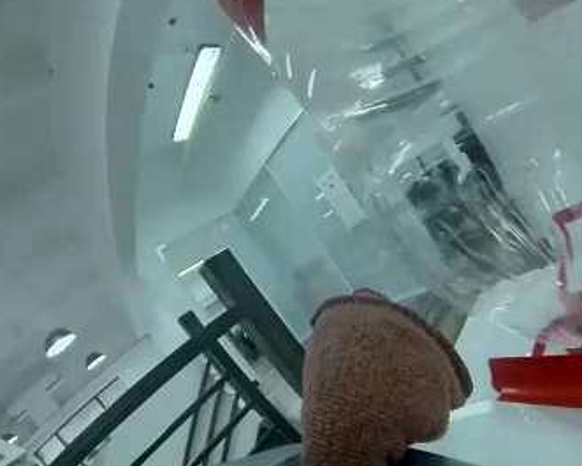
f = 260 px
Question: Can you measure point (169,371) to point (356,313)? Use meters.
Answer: Approximately 1.179 meters

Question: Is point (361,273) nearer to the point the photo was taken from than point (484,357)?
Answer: Nope

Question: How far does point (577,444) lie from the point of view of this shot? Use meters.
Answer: Approximately 0.052 meters

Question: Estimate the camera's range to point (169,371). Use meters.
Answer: Approximately 0.991 meters

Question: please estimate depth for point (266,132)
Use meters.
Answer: Approximately 3.224 meters

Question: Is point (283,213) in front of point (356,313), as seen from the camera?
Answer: Nope

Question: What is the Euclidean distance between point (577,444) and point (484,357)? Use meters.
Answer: Approximately 0.112 meters

